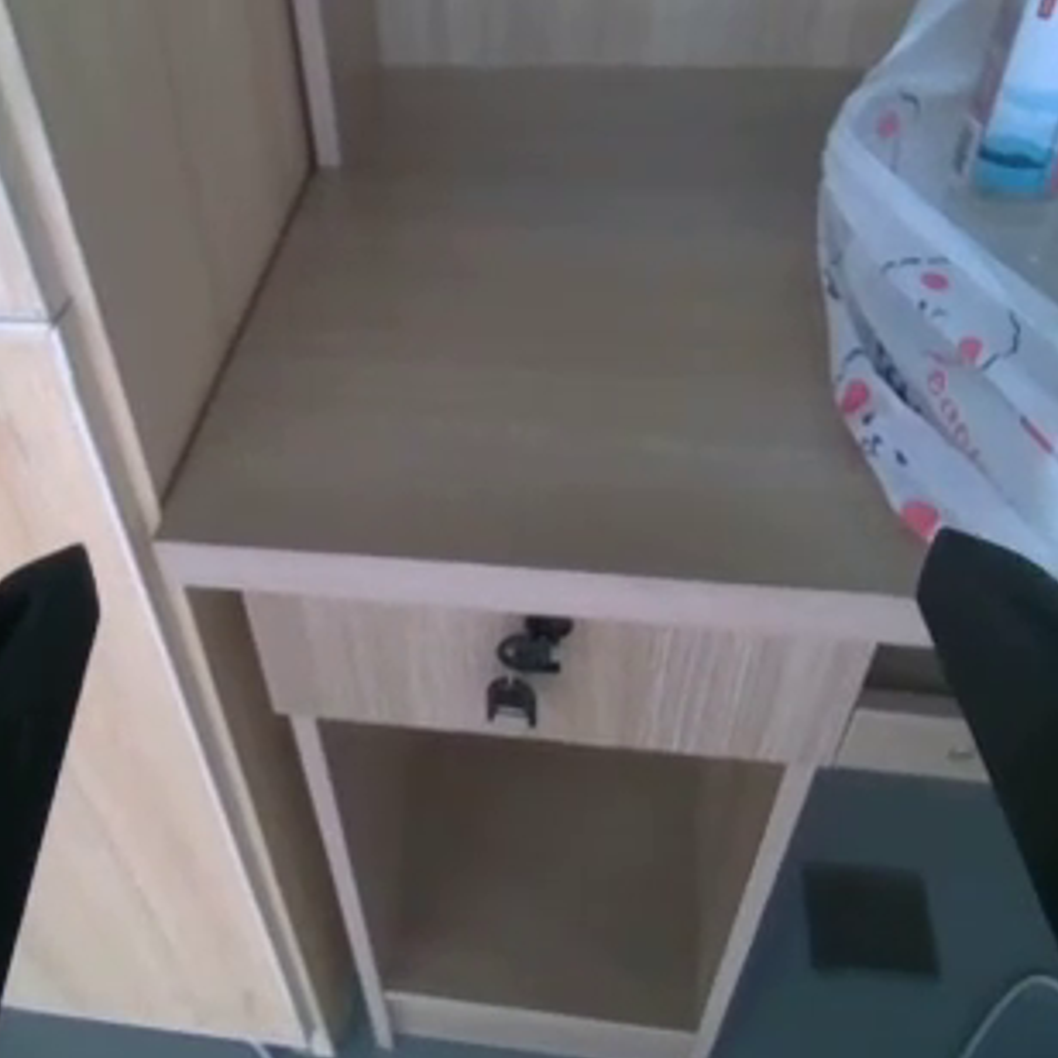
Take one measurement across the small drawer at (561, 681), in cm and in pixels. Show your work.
Actual span ≈ 25.5 cm
Opposite edges: (261, 656), (850, 705)
Span in pixels = sqrt((850 - 261)^2 + (705 - 656)^2) = 591 px
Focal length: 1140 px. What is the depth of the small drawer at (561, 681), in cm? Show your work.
Distance from the camera = focal length * actual span / span in pixels = 1140 * 25.5 / 591 = 49.2 cm
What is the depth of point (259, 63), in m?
0.521
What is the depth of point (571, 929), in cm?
88.4
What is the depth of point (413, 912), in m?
0.895
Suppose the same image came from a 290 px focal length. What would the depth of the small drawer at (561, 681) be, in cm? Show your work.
Distance from the camera = focal length * actual span / span in pixels = 290 * 25.5 / 591 = 12.5 cm
